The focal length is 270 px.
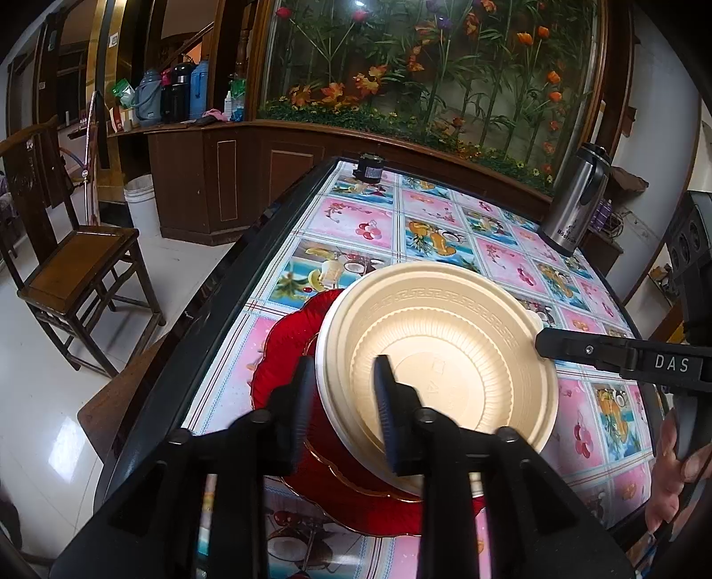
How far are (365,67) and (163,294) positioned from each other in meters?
1.505

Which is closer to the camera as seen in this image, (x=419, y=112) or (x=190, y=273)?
(x=419, y=112)

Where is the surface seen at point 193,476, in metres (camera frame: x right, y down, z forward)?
(-0.041, 0.051, 0.054)

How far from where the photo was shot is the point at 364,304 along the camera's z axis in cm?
15.3

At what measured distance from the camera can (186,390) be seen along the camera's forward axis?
18.1 cm

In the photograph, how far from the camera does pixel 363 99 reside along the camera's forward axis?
1104mm

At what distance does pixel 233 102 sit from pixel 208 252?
0.871 meters

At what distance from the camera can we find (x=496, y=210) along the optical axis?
2.073ft

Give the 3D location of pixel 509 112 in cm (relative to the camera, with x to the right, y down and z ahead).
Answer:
(88.5, -94.4, 101.8)

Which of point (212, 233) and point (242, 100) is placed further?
point (212, 233)

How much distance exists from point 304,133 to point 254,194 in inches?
18.29

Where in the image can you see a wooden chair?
(75, 267)

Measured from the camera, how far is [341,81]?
1047 mm

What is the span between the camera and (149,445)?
0.138 metres

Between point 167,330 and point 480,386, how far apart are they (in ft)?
4.106

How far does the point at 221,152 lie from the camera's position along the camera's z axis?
47.35 inches

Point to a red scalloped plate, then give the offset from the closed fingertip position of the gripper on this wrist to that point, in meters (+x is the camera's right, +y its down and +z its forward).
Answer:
(285, 348), offset (-0.039, 0.004, 0.051)

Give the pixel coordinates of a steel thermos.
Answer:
[576, 200]

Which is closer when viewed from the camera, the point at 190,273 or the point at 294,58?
the point at 294,58

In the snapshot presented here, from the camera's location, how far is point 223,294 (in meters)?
0.266
